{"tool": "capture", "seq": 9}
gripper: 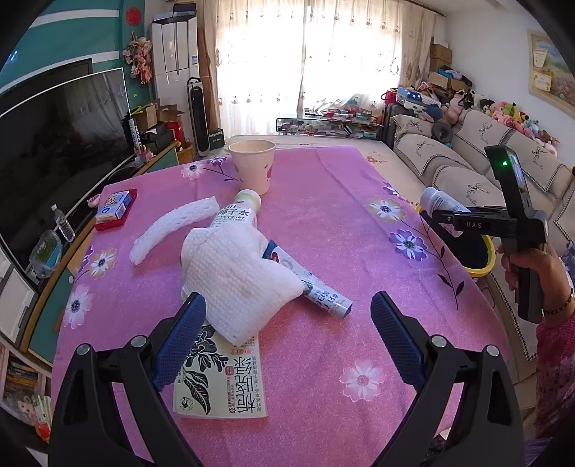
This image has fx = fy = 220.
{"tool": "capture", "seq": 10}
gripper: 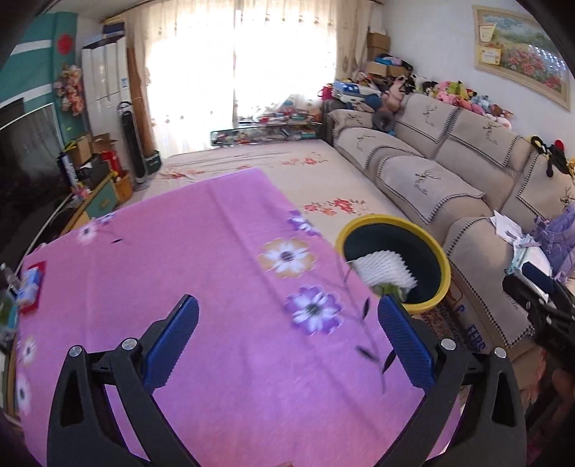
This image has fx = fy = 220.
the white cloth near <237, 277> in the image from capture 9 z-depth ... 176 mm.
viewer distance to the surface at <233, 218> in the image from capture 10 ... 351 mm.
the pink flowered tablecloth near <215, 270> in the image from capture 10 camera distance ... 273 mm.
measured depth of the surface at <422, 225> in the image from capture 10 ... 1065 mm.
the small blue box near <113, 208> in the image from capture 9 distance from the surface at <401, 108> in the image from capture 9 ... 2563 mm.
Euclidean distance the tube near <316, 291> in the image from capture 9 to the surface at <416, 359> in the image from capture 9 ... 144 mm.
